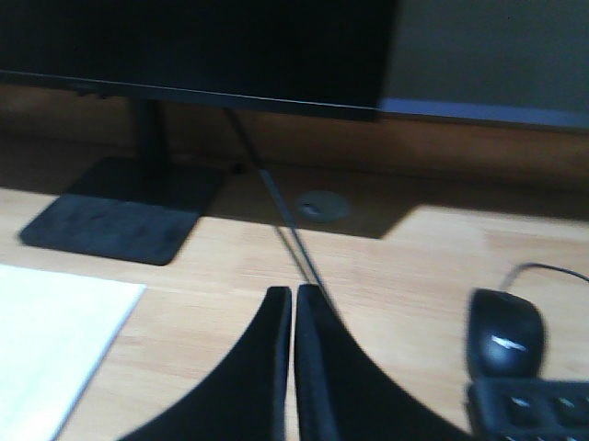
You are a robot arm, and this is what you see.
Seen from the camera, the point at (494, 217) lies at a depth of 54 centimeters.
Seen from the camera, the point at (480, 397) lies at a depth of 32 centimeters.
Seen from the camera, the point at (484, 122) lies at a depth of 56 centimeters.
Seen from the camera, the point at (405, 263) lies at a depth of 47 centimeters.
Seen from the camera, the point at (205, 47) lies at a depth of 38 centimeters.
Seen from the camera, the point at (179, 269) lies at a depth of 46 centimeters.
